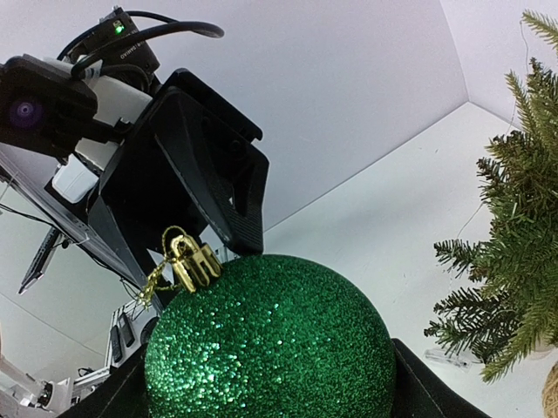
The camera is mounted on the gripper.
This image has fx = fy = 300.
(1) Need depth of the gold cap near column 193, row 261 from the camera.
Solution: 0.078 meters.
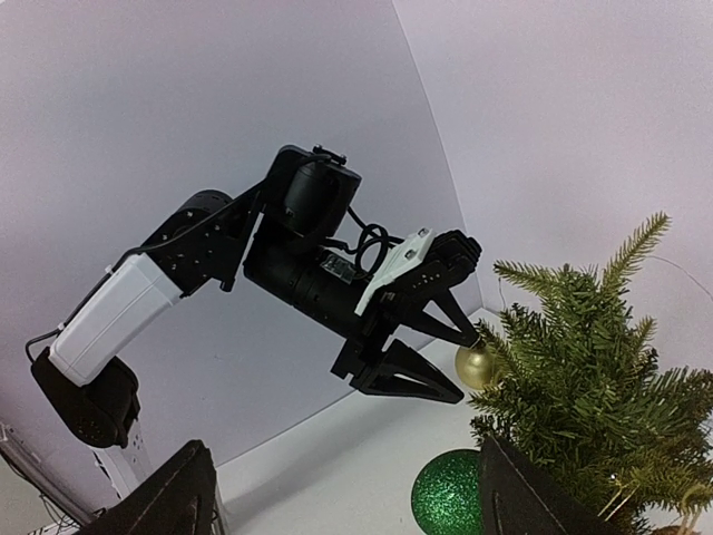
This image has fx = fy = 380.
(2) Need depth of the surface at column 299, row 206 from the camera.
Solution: 0.282 meters.
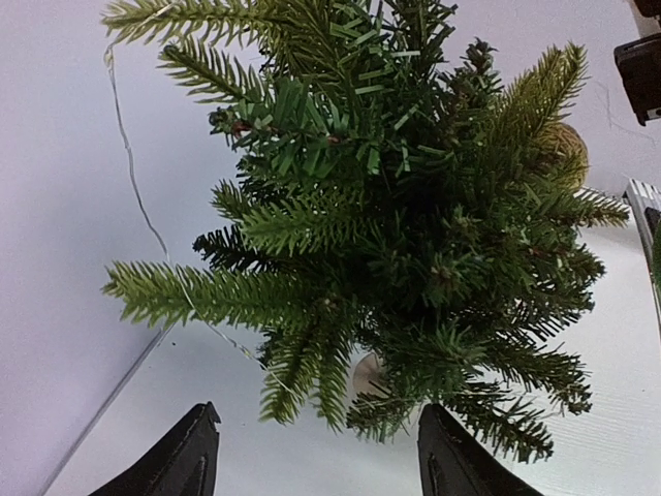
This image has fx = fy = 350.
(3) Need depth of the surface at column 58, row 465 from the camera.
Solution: 0.315 meters.
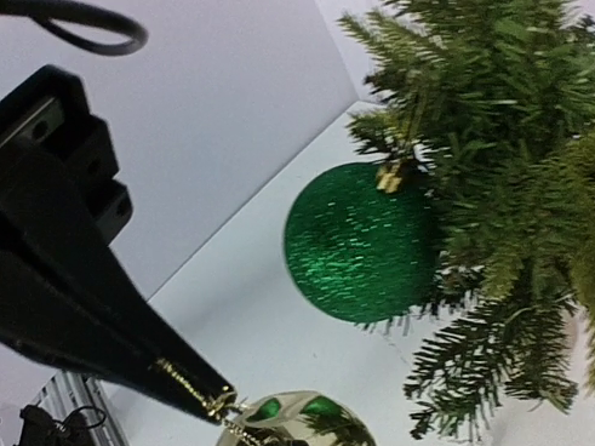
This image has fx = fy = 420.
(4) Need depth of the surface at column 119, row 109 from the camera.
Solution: 0.548 meters.
